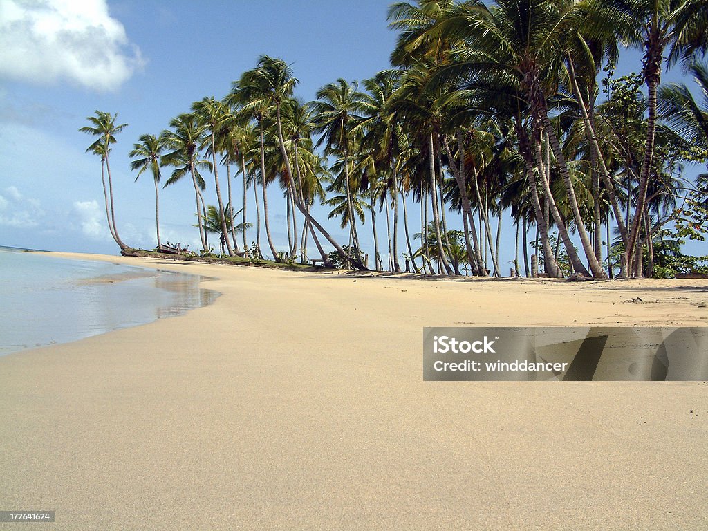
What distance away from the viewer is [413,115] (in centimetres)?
2248

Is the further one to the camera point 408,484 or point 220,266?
point 220,266

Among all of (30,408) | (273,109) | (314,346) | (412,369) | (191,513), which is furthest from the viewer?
(273,109)

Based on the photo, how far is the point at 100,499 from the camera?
200 cm

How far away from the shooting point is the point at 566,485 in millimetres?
2115

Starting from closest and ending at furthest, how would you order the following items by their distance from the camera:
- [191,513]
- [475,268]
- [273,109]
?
[191,513]
[475,268]
[273,109]

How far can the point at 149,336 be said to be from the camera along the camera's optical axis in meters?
5.73

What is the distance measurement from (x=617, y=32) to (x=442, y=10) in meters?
8.20

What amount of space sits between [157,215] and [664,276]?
43736 millimetres

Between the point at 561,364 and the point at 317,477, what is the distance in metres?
2.47

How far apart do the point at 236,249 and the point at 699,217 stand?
114 feet

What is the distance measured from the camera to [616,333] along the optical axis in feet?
16.9

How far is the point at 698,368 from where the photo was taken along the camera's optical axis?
3805mm

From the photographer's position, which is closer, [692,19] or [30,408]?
[30,408]

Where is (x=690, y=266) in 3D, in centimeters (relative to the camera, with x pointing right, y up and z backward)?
(1667, -5, -2688)

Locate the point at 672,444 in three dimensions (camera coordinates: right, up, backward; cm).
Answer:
(145, -81, -246)

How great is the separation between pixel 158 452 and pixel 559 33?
16.8m

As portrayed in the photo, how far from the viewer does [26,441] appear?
8.30 feet

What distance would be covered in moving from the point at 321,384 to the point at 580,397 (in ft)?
5.22

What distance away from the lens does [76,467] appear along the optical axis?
2252 millimetres

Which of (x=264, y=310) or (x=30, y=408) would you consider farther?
(x=264, y=310)

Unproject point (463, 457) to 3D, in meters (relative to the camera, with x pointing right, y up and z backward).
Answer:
(0.48, -0.84, -2.37)

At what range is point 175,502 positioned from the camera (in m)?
2.00
